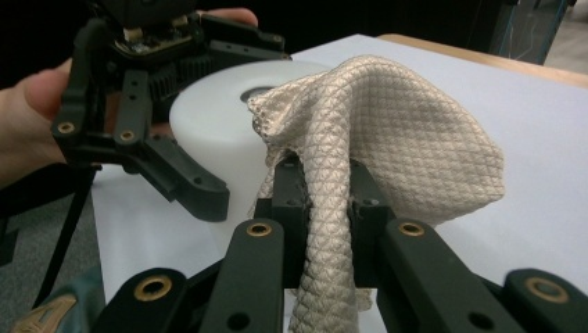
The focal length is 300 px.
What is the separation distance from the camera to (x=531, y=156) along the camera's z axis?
0.857ft

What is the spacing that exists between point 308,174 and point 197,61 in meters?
0.142

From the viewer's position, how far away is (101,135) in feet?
0.496

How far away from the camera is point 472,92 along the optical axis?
1.189ft

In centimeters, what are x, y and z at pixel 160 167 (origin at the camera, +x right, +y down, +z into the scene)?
(-6.4, 0.1, 14.5)

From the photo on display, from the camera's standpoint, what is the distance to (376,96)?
0.094 m

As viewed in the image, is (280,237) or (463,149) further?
(463,149)

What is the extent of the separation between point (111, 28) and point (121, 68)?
24mm

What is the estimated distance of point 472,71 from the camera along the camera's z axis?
409 mm

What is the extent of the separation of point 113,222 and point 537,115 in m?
0.423

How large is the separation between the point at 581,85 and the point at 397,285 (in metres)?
0.483

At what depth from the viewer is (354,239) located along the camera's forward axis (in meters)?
0.077

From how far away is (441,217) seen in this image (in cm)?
11.1

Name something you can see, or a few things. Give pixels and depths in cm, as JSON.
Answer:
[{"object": "cloth", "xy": [387, 139], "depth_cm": 10.2}]

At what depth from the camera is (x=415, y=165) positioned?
102 mm

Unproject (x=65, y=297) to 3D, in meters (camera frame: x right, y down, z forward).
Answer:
(-0.244, 0.141, 0.321)

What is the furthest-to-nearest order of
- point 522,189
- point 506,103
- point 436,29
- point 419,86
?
point 436,29, point 506,103, point 522,189, point 419,86

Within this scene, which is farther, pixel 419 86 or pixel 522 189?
pixel 522 189
